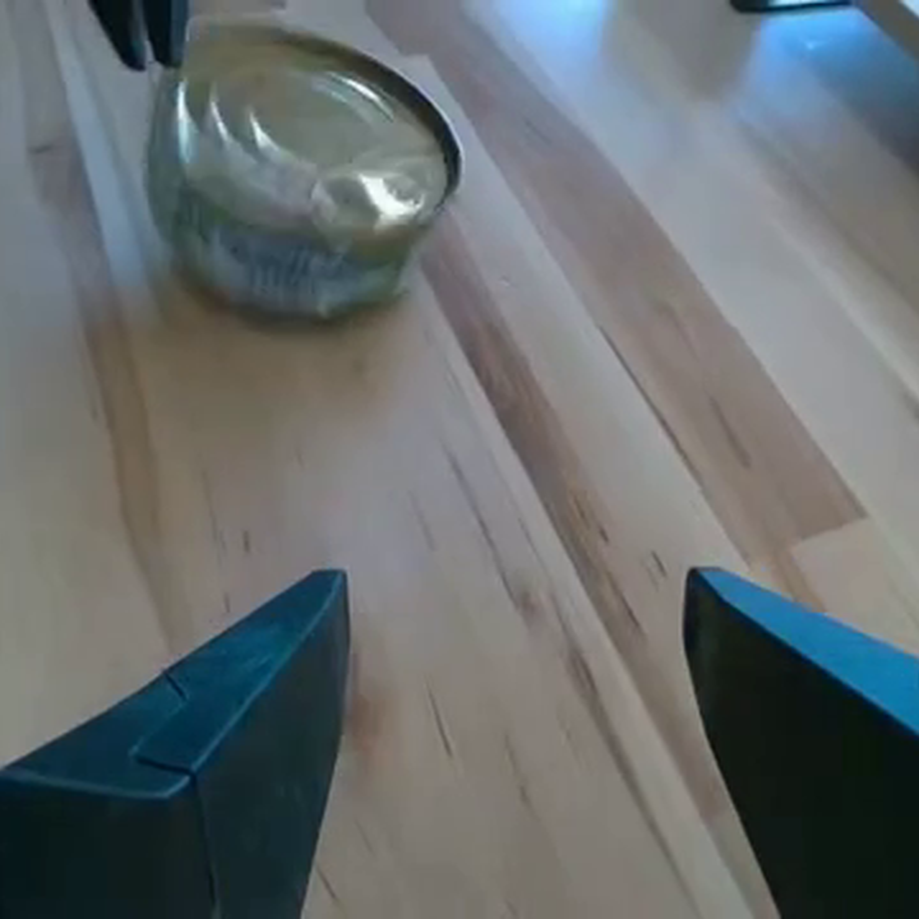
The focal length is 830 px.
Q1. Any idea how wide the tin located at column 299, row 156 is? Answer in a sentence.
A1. From the image, the width of the tin located at column 299, row 156 is estimated at 7.8 cm.

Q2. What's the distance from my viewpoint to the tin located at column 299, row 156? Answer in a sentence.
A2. The image puts the tin located at column 299, row 156 at a depth of 21.4 cm.

